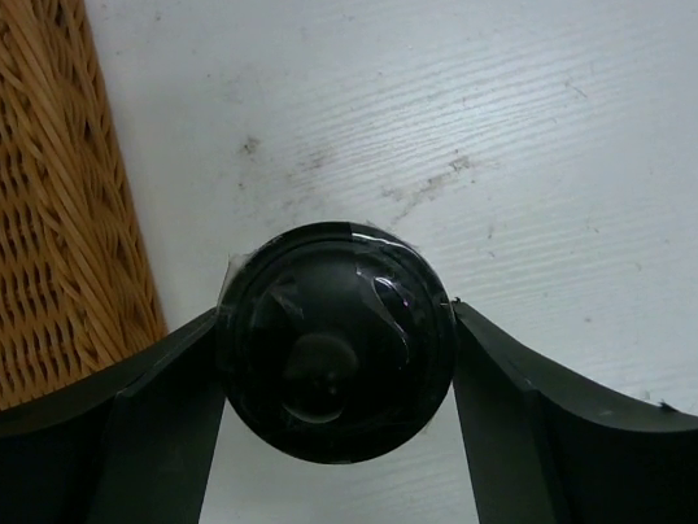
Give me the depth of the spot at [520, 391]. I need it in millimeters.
I'd estimate 84 mm.
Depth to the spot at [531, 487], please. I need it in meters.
The camera is 0.08 m from the spot at [531, 487].
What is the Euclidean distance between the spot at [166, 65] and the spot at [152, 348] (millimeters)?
Roughly 176 mm in a straight line.
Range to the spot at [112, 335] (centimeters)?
That's 18 cm.
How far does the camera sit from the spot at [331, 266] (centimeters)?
Around 12 cm.
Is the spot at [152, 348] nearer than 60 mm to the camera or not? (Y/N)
N
